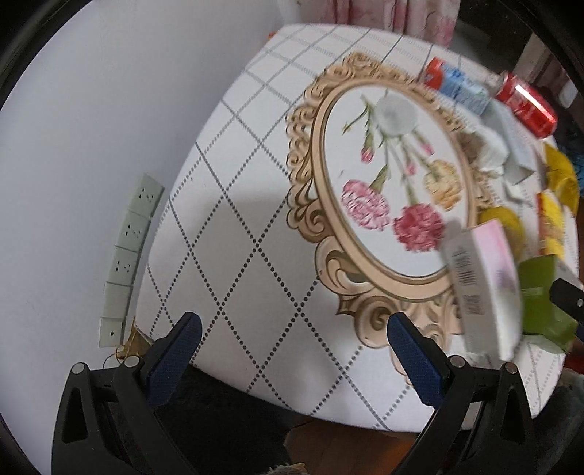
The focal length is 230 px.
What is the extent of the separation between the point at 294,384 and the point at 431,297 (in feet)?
0.358

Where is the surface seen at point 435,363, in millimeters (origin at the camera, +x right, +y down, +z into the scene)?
(53, 43, 63)

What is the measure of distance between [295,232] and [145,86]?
505 mm

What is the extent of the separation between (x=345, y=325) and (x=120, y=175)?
0.507 metres

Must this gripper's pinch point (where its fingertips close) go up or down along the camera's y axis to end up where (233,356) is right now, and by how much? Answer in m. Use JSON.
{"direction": "down", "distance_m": 0.040}

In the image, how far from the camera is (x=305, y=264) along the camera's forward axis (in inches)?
5.72

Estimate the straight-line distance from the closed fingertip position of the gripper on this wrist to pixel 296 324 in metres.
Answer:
0.016

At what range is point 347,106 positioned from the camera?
0.558 feet

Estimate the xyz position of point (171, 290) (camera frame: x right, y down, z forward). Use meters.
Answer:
(-0.096, 0.034, 0.155)

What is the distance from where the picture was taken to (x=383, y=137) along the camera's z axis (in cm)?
15.8

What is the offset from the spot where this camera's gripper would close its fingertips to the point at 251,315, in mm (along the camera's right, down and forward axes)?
(-28, 10, 12)

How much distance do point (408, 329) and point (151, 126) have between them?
0.581 metres

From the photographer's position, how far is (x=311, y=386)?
12.7 cm

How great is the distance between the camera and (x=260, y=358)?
136 millimetres

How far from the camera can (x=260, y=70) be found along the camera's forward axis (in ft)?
0.659

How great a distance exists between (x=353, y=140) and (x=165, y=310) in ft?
0.669

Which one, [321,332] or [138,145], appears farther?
[138,145]

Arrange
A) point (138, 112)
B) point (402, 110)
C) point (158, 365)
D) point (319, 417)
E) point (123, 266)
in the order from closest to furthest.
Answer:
point (158, 365) < point (319, 417) < point (402, 110) < point (138, 112) < point (123, 266)

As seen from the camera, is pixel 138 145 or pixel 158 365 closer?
pixel 158 365

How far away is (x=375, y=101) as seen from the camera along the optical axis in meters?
0.168

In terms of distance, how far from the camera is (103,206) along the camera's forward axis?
0.333 meters

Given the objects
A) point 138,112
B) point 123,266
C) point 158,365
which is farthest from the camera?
point 123,266

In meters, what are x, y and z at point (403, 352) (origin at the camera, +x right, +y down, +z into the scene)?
(0.049, 0.047, 0.083)

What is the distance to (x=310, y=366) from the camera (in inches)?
5.12

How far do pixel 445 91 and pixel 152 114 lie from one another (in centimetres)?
55.9

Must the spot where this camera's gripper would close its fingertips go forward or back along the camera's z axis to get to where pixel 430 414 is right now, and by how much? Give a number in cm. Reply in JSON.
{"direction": "back", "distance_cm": 2.5}
